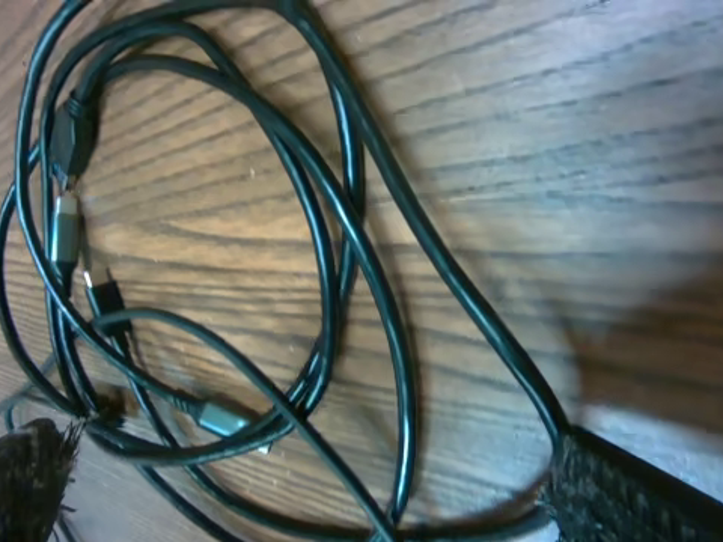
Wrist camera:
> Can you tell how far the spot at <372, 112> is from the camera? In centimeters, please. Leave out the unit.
12.5
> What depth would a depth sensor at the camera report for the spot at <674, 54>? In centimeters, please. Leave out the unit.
9.3
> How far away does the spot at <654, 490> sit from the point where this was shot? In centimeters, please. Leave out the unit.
7.1
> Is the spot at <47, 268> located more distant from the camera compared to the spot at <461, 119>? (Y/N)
Y
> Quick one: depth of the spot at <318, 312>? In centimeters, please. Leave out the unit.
14.7
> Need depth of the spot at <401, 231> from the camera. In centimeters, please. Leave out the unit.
12.8
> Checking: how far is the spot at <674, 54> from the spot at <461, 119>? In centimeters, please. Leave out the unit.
4.0
